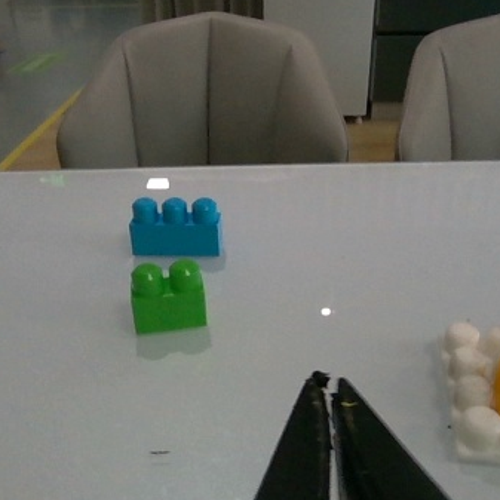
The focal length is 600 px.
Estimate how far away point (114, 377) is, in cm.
48.3
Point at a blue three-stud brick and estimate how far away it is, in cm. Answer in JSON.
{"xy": [171, 232], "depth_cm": 62.9}
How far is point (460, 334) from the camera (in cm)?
47.8
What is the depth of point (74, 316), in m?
0.56
